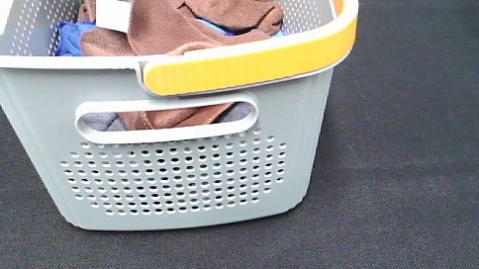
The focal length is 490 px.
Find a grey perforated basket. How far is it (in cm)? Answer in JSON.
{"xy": [186, 169], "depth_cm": 37.2}
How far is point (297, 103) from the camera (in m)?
0.338
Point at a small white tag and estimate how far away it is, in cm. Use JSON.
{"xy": [114, 13], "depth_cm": 44.8}
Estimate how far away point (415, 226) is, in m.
0.435
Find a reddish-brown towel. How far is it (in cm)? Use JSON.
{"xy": [180, 16], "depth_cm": 50.1}
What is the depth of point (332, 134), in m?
0.516
